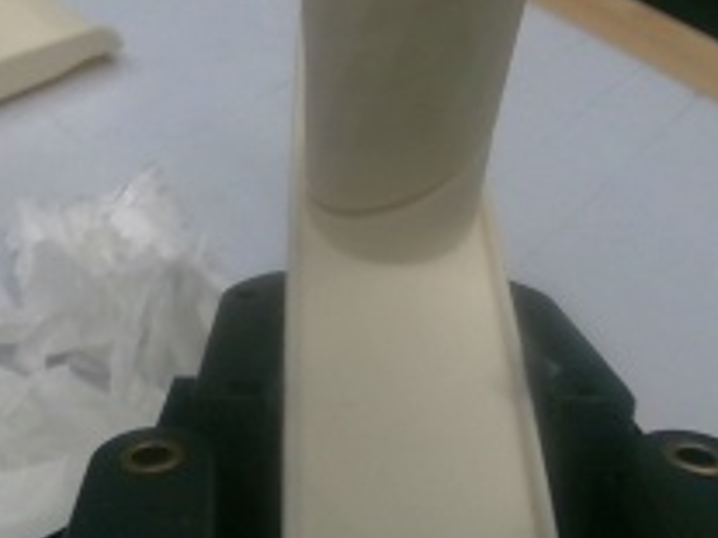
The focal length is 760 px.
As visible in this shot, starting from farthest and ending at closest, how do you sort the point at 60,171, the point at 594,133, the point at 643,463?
the point at 594,133 > the point at 60,171 > the point at 643,463

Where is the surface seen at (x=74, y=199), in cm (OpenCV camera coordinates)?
(-9.2, -2.2, 24.0)

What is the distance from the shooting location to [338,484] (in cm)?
7.8

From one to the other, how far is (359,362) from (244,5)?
28.6cm

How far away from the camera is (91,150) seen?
0.258 m

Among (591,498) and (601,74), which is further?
(601,74)

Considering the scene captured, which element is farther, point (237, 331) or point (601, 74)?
point (601, 74)

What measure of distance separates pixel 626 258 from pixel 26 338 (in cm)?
19.8

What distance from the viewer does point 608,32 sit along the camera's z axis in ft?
1.349

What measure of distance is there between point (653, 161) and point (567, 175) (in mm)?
42

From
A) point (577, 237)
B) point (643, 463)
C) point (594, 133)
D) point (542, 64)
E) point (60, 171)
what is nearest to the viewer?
point (643, 463)

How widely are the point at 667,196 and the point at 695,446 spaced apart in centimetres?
24.4

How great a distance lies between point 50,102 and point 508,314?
9.06 inches

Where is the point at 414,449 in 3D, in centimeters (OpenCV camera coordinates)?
(0.6, 1.9, 8.0)

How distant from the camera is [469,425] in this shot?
0.082 meters

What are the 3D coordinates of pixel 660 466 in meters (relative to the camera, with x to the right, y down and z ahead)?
(0.028, 0.019, 0.071)

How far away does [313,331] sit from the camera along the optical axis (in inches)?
3.53

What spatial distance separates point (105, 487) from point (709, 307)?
24.2 cm

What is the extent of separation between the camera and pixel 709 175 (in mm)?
313

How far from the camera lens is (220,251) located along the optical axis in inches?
9.35

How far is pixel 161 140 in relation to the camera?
0.880 ft

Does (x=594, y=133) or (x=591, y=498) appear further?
(x=594, y=133)

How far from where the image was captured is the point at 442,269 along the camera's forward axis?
0.096 metres
